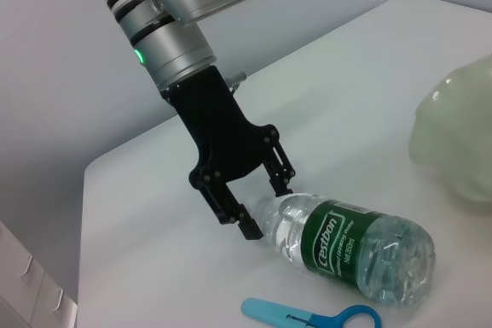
Q: Is the bottle sitting left or right of the fruit plate near x=463, y=114 in the photo?
A: left
Q: When the scissors is moved to the fruit plate near x=463, y=114, does it go right or left in the photo?
A: right
Q: Please say whether the bottle is narrow enough for gripper fingers that open to 20 mm.
A: no
